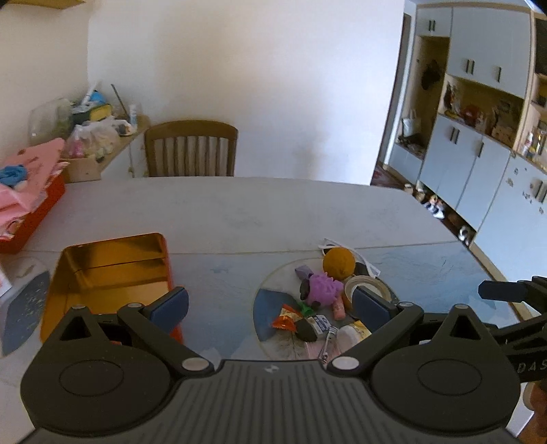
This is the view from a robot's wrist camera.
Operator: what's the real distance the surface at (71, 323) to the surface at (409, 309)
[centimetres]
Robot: Straight line: 12.8 centimetres.
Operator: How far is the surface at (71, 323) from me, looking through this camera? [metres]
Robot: Roughly 0.066 metres from the viewpoint.
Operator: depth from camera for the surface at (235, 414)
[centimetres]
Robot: About 4.0 centimetres from the camera.
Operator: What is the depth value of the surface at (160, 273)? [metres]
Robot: It's 0.388 metres away.
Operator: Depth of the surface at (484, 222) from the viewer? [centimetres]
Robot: Approximately 165.4 centimetres.
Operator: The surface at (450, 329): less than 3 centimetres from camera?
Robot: No
